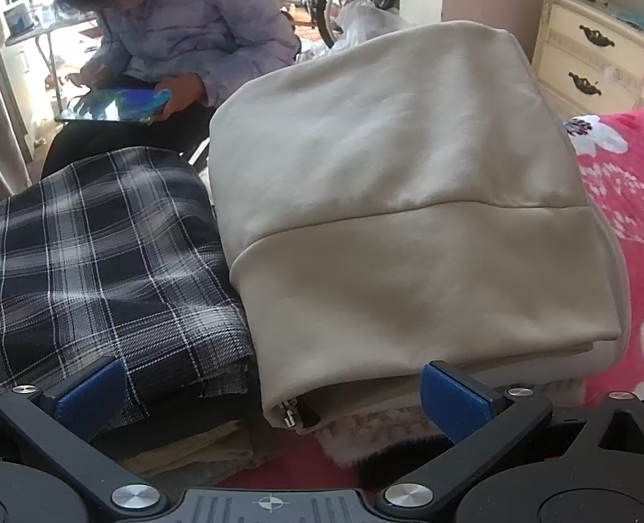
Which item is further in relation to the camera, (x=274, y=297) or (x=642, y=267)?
(x=642, y=267)

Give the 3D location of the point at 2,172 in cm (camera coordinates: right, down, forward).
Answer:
(-91.8, -25.8, 108.5)

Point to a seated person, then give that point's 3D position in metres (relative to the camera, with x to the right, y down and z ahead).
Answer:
(173, 29), at (-0.291, -0.472, 0.815)

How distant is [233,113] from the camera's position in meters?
0.33

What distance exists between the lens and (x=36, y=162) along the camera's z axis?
1.37 m

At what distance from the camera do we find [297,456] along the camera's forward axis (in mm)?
295

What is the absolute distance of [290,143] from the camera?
267mm

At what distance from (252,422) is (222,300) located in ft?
0.29

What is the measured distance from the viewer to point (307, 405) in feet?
0.70

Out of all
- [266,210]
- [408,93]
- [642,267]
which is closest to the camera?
[266,210]

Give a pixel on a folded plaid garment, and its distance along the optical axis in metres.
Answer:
[68, 281], 0.236 metres

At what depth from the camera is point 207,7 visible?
79.5 cm

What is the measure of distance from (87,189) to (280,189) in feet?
0.52

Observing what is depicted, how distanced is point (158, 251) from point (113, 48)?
861 mm

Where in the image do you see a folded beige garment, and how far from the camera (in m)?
(401,232), 0.215 m

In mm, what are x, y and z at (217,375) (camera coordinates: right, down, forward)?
(-45, 51, 196)

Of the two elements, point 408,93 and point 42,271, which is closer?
point 42,271

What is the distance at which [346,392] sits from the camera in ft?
0.70

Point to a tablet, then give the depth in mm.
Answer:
(118,106), 794 mm

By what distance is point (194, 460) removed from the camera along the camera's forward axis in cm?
25.3

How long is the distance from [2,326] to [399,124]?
25.3cm
